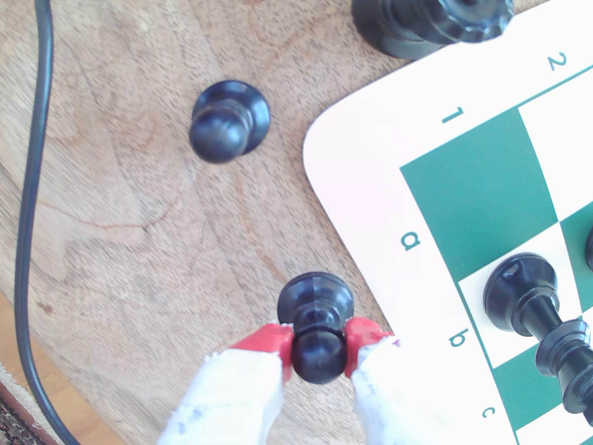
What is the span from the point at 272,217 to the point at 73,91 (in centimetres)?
6.2

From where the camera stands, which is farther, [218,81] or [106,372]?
[106,372]

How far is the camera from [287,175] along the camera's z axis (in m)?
0.122

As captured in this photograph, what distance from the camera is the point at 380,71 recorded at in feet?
0.376

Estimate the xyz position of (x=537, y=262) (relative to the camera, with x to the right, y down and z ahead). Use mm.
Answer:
(66, 11, 125)

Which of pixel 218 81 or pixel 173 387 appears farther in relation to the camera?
pixel 173 387

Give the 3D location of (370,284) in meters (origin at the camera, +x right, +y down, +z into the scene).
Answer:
(0.019, 0.016, 0.131)

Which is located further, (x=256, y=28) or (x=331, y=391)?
(x=331, y=391)

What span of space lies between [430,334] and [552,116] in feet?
0.230

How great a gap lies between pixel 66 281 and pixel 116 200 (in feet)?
0.102

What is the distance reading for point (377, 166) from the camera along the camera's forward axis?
0.393 ft

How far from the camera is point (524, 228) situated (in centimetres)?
12.7

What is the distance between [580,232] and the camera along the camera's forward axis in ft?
0.417

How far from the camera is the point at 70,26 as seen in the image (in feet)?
0.355

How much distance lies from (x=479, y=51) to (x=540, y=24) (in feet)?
0.069

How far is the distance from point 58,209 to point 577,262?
0.150 meters

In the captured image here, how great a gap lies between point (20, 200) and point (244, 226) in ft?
0.203

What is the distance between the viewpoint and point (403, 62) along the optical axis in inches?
4.47

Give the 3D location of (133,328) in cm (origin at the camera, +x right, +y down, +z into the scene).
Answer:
(-4.7, 3.0, 13.7)

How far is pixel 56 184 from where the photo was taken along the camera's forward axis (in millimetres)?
122

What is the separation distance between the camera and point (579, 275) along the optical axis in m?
0.132
